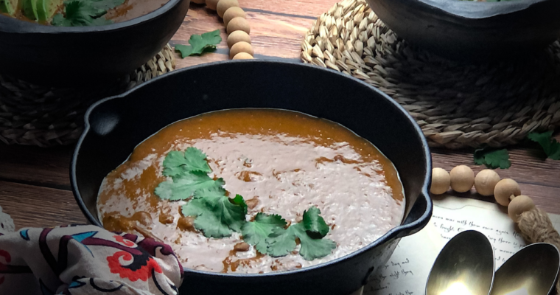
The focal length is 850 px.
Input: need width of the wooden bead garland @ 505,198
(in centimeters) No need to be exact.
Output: About 2 cm across.
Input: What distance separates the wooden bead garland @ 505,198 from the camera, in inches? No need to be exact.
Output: Roughly 26 in.
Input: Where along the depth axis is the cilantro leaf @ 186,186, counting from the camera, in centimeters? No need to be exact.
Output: Close to 62 cm.
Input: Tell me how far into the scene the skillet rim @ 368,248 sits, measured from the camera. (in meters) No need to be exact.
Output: Estimated at 0.52 m.
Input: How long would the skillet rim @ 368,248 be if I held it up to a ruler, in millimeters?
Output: 220 mm.
